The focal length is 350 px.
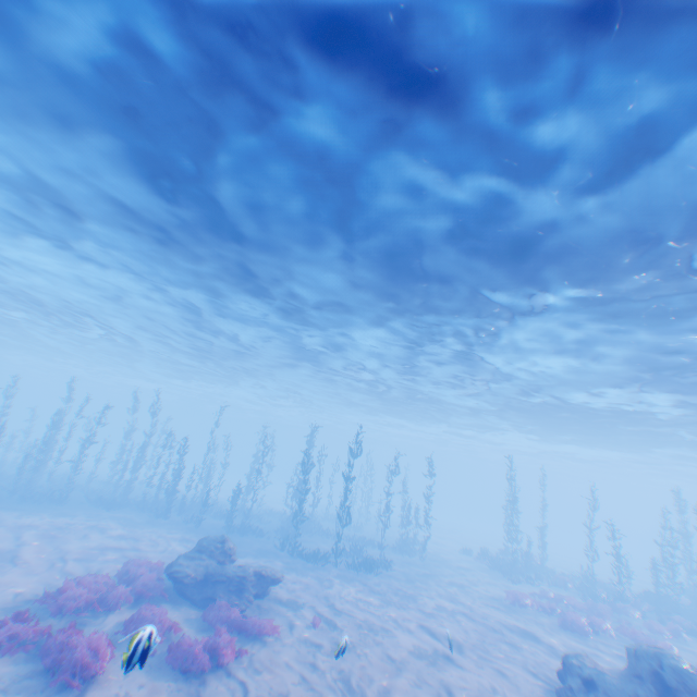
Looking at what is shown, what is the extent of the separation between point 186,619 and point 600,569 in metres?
42.9

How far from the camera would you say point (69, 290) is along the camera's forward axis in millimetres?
21625

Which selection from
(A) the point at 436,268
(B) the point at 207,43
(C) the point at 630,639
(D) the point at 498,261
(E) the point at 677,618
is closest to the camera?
(B) the point at 207,43

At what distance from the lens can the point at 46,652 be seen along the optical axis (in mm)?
8203

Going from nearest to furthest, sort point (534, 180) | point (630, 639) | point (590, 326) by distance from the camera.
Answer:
point (534, 180)
point (590, 326)
point (630, 639)

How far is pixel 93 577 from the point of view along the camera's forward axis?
11.3m

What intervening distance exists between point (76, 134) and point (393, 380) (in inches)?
934

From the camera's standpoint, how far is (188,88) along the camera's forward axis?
774 centimetres

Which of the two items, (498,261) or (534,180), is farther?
(498,261)

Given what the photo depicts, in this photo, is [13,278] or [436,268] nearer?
[436,268]

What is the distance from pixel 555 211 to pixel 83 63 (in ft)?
38.3

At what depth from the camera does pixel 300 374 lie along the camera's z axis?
32.3m

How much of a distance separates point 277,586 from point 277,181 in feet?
53.4

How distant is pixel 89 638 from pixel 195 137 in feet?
41.0

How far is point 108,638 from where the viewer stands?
29.1 ft

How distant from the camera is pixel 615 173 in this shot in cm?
788

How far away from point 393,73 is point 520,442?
51.5 metres

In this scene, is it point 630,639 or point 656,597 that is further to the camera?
point 656,597

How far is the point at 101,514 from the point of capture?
21891 millimetres

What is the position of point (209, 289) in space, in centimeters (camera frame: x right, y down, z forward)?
(-708, -303, 1778)

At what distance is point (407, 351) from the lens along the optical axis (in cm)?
2138

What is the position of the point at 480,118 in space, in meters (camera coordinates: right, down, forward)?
(2.75, -4.78, 7.23)

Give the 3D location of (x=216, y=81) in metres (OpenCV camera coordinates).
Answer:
(-2.84, -5.73, 7.47)
